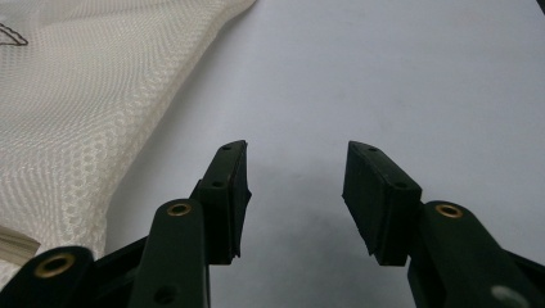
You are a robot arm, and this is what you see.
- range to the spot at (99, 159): 13.0 cm
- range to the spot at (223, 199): 7.4 cm
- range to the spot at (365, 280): 11.1 cm
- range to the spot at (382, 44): 19.2 cm
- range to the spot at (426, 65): 17.7 cm
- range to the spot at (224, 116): 16.7 cm
